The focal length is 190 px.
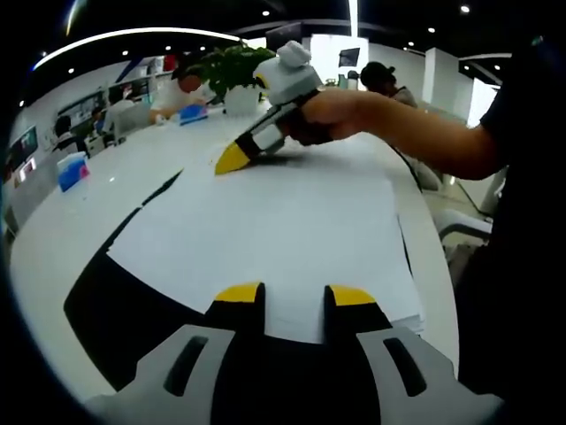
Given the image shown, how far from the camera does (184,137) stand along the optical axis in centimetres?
44.2

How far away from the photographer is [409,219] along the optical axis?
18.4cm

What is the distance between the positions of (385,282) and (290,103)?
21.5 centimetres

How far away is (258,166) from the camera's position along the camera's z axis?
266 mm

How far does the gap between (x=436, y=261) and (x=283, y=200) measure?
173 mm

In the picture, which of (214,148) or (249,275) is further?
(214,148)

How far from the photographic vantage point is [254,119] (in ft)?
1.895

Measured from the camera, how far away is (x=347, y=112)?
0.204 m

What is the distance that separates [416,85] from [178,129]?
18.645ft

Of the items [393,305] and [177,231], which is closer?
[393,305]

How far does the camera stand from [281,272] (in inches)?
5.20

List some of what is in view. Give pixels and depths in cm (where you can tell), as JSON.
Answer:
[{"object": "potted plant", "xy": [232, 66], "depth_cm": 49.4}, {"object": "black cover", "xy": [102, 297]}, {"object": "white chair", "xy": [464, 221]}, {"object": "bound document", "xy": [265, 221], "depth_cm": 17.4}]

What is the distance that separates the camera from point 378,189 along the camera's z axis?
223 millimetres

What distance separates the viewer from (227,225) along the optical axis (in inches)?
6.66

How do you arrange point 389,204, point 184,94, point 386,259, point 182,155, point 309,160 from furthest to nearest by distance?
point 184,94 > point 182,155 > point 309,160 > point 389,204 > point 386,259

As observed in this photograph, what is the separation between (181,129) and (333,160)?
0.565 m

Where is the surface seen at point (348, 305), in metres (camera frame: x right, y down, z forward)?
(0.028, 0.048, 0.081)

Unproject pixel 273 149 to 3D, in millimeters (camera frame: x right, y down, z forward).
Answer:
(-23, -75, 232)
